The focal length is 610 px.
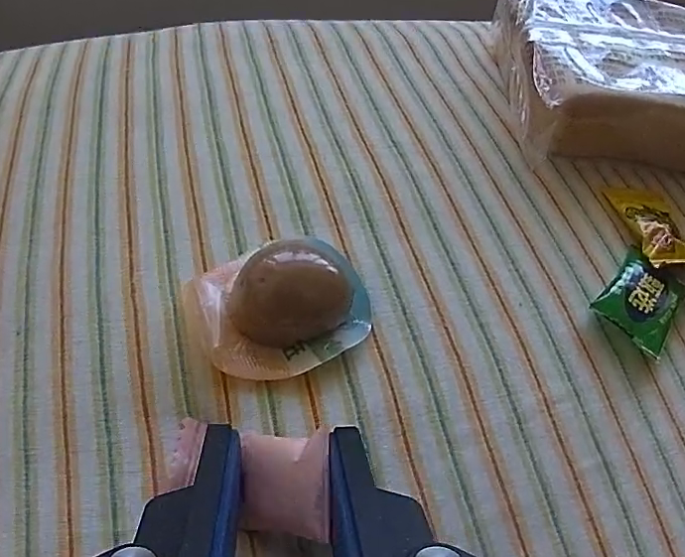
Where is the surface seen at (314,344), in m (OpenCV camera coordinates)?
(-0.007, 0.015, 0.143)

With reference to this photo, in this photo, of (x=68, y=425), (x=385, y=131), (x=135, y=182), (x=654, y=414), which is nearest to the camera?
(x=68, y=425)

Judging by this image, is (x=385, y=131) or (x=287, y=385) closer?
(x=287, y=385)

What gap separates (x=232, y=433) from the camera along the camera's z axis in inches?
4.37

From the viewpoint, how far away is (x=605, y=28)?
20.7 centimetres

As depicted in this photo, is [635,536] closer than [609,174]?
Yes

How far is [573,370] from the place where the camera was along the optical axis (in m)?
0.151

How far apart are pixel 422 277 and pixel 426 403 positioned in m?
0.038

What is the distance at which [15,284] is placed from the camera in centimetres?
14.3

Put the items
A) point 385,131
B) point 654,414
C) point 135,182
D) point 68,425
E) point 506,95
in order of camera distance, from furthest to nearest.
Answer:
point 506,95 > point 385,131 > point 135,182 > point 654,414 > point 68,425

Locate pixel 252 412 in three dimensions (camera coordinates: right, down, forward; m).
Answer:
(-0.020, 0.030, 0.131)

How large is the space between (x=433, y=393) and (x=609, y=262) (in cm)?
8.0

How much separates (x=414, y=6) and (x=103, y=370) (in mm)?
584

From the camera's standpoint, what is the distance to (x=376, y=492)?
9.4 cm

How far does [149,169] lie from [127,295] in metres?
0.048

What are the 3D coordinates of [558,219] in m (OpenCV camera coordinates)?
(0.070, -0.019, 0.188)

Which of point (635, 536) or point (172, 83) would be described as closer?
point (635, 536)

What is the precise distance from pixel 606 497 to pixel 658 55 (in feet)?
0.543

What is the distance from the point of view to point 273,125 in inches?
7.75

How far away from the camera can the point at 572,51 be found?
0.653 feet

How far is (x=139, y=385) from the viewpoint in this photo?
13.1cm

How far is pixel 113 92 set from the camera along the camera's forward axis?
0.652 feet

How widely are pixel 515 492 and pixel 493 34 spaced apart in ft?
0.672
